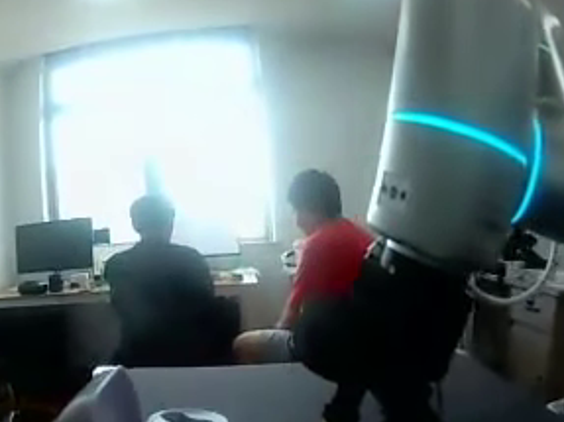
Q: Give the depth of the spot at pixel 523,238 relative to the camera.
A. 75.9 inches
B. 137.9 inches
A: A
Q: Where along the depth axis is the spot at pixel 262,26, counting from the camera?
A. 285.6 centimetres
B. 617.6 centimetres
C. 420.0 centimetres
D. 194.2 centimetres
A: A
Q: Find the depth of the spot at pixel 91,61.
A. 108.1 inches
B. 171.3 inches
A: A
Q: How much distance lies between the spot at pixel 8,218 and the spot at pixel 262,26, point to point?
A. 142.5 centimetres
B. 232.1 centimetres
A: B
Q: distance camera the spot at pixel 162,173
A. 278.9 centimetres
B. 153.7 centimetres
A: A
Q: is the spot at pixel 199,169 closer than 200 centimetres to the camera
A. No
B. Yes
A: A
